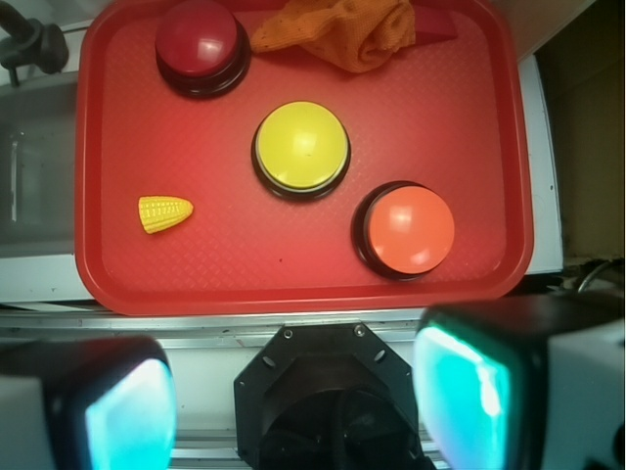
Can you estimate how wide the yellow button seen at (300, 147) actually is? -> 8.0 centimeters.
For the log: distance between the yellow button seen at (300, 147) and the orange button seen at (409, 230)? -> 11.0 centimeters.
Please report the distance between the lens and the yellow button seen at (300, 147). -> 25.7 centimeters.
